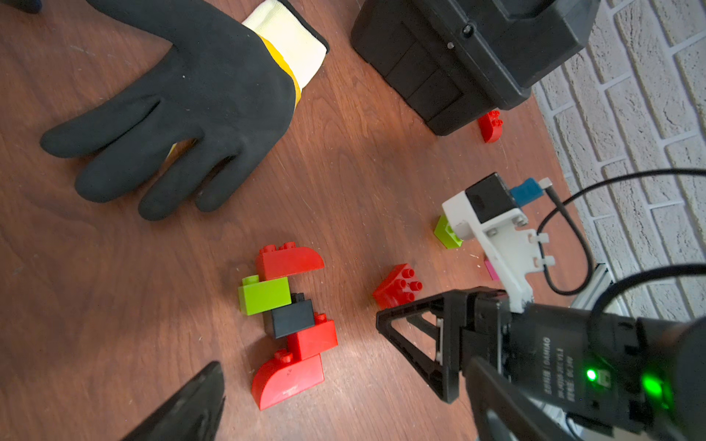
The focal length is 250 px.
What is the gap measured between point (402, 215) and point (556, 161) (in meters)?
0.534

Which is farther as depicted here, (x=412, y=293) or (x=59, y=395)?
(x=412, y=293)

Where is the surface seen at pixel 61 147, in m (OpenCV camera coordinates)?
(-0.169, -0.044, 0.145)

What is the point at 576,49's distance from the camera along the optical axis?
0.235 metres

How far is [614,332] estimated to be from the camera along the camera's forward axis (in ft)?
0.417

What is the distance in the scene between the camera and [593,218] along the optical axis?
61.1 cm

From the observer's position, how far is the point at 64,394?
0.140 meters

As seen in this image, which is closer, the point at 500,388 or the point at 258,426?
the point at 500,388

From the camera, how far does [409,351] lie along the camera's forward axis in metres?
0.193

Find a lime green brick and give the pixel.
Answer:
(448, 233)

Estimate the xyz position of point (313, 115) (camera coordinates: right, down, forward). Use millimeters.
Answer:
(-37, -112, 266)

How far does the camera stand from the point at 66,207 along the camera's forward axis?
156 mm

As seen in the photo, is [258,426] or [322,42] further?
[322,42]

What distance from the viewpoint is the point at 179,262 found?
0.180 meters

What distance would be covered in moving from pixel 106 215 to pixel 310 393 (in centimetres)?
19.6

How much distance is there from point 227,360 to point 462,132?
43.1 cm

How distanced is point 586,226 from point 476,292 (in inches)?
27.08

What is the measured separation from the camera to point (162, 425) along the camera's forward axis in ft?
0.212
